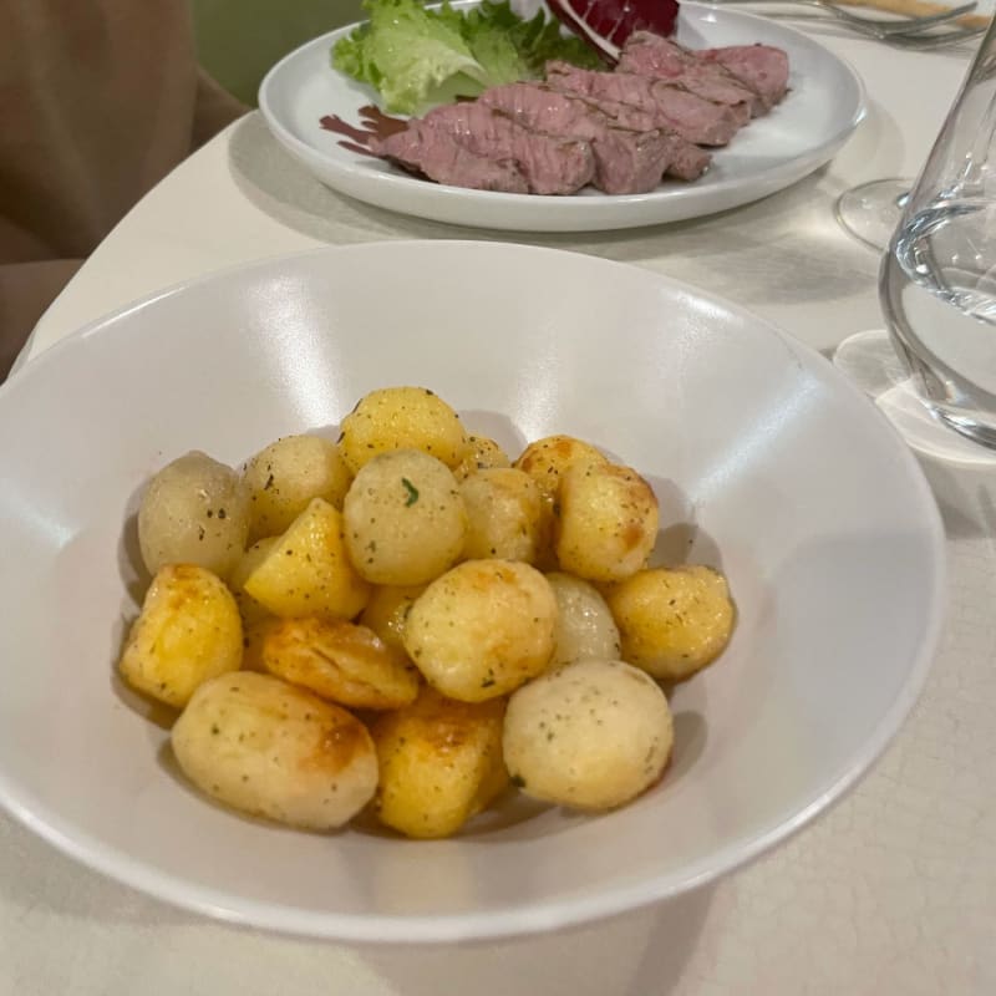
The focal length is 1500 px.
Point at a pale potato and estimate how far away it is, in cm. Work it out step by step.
Location: (275, 751)
Opposite edges: (181, 716), (375, 788)
Apparent span = sqrt((375 - 181)**2 + (788 - 716)**2) = 207 px
Physical span ~ 4.6 cm
Depth = focal length * physical span / apparent span = 1500 * 4.6 / 207 = 33.3 cm
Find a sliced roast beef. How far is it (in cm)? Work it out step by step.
Location: (651, 101)
Opposite edges: (547, 66), (736, 128)
Apparent span = sqrt((736 - 547)**2 + (128 - 66)**2) = 199 px
Physical span ~ 8.2 cm
Depth = focal length * physical span / apparent span = 1500 * 8.2 / 199 = 61.8 cm
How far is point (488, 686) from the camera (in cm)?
34.8
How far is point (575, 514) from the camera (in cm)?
37.4
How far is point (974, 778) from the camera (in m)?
0.377
